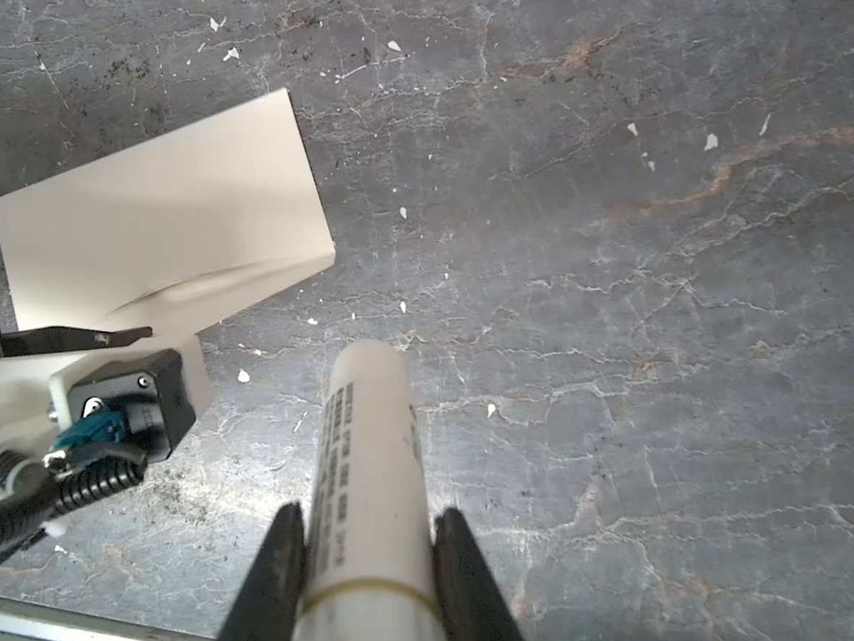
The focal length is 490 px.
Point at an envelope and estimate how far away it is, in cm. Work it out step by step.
Position in the image: (169, 233)
Endpoints: (12, 298), (314, 181)
Size in the image = sqrt((314 - 12)^2 + (298 - 181)^2) = 324 px
Real size: about 21.9 cm
Depth = focal length * real size / size in the image = 490 * 21.9 / 324 = 33.1 cm
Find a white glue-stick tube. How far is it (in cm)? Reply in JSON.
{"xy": [369, 630], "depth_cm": 6.4}
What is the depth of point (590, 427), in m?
0.294
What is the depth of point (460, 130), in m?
0.317
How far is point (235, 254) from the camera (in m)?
0.322
